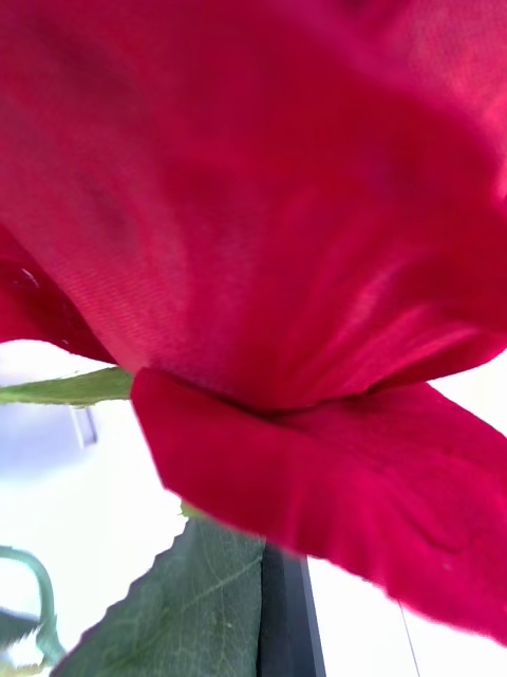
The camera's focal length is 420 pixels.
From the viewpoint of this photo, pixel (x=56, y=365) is 6.3 inches away.
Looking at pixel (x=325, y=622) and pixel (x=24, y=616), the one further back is pixel (x=325, y=622).
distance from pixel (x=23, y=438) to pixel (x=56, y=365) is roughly 1.2 inches
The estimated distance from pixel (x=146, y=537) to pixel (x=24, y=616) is 1.9 inches.
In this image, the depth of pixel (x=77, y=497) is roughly 6.2 inches.
